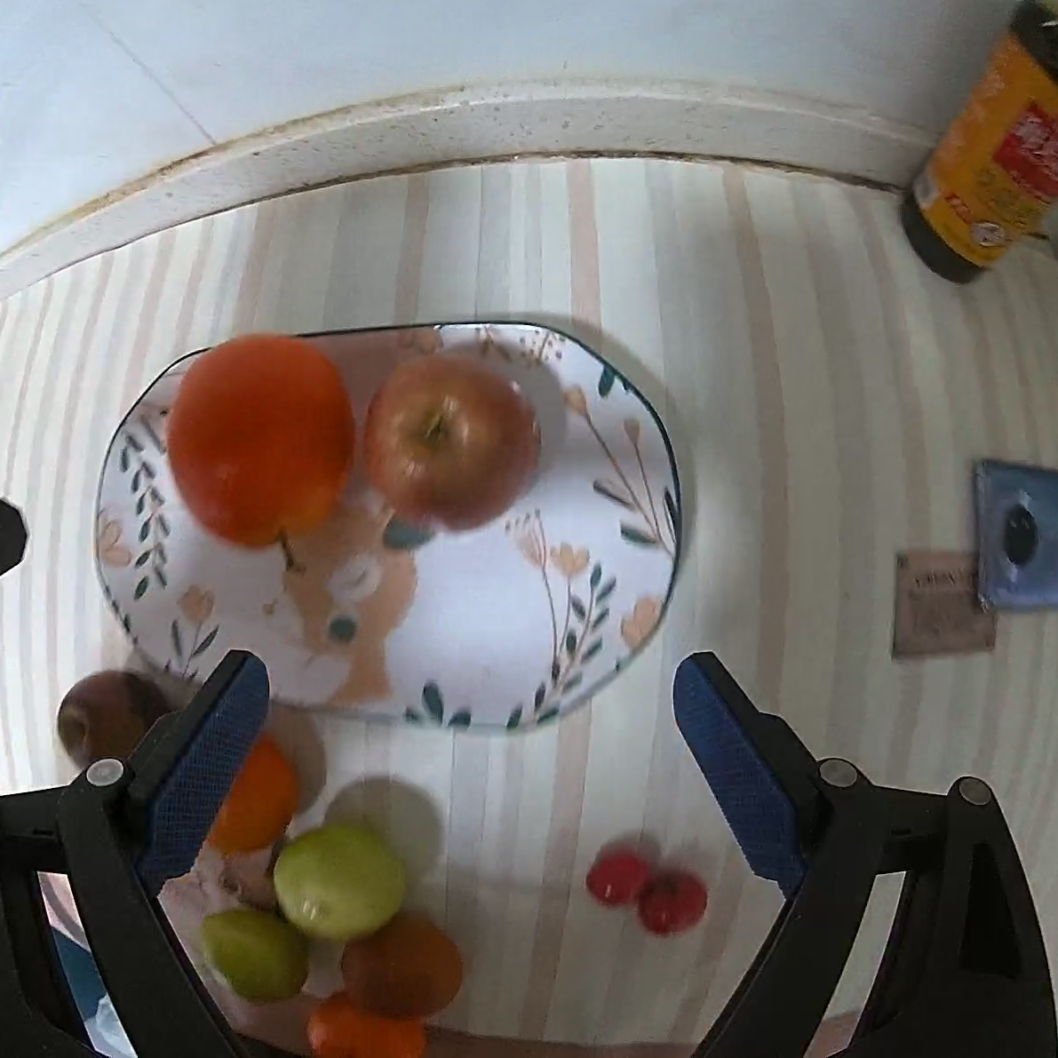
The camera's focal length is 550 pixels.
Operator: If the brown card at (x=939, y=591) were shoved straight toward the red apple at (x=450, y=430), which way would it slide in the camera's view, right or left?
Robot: left
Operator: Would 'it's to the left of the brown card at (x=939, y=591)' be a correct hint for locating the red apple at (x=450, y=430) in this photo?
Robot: yes
